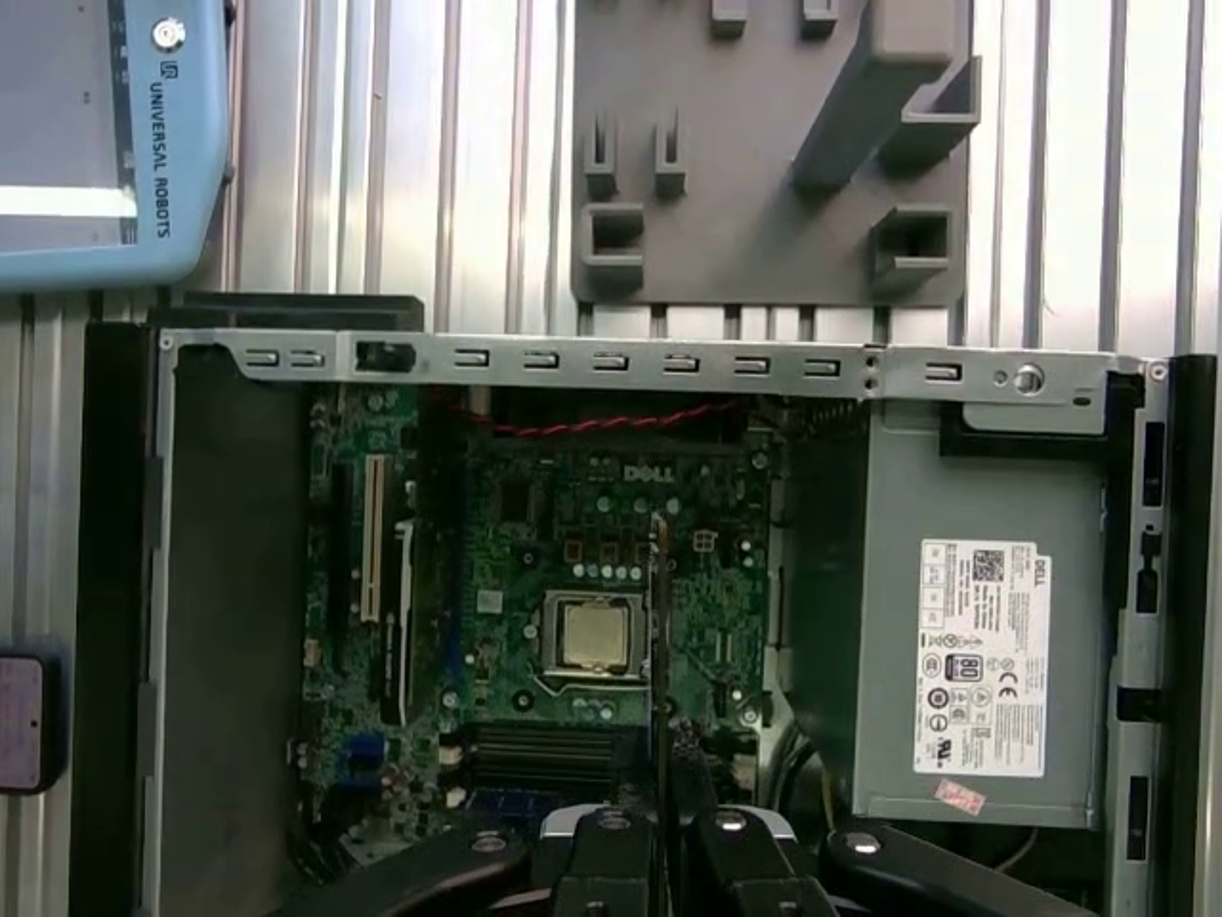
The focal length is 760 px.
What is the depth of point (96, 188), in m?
0.392
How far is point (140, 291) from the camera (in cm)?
41.4
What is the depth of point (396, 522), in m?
0.338
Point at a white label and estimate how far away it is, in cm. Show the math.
Pixel: (982, 639)
Edges: (978, 773), (986, 540)
Size in the image = √((986 − 978)² + (773 − 540)²) = 233 px
True size ≈ 7.7 cm
Depth = focal length × true size / size in the image = 760 × 7.7 / 233 = 25.1 cm
